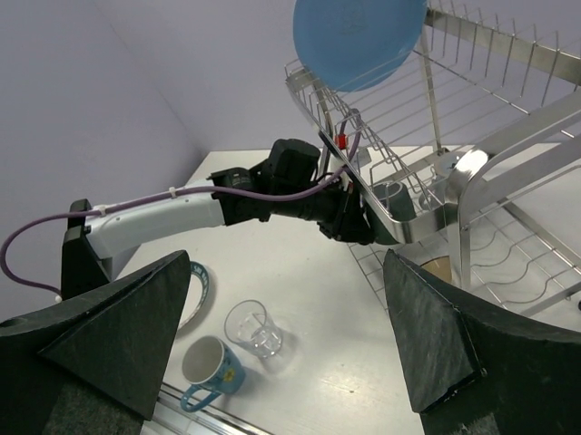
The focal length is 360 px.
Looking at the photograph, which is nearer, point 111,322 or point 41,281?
point 111,322

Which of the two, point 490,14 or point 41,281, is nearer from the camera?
point 490,14

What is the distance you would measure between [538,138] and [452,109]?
56.8 centimetres

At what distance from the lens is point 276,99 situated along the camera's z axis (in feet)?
3.164

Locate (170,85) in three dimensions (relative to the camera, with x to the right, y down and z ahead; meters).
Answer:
(-0.387, -0.395, 1.074)

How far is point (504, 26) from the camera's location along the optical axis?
2.078 feet

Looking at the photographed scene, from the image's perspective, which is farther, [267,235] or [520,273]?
[267,235]

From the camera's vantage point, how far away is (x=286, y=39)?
2.667 ft

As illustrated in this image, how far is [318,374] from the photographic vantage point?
61.1cm

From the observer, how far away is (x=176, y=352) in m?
0.749

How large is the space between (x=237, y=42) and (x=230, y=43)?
22mm

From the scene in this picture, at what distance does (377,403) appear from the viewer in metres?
0.548

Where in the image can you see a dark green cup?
[390, 195]

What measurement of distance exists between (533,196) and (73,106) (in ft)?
3.513

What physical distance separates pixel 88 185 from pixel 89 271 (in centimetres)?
56.3

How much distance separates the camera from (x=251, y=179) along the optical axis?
536 mm

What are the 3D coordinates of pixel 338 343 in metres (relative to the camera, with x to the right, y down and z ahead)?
(0.072, 0.227, 0.635)

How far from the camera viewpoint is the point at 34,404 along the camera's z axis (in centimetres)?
6.5
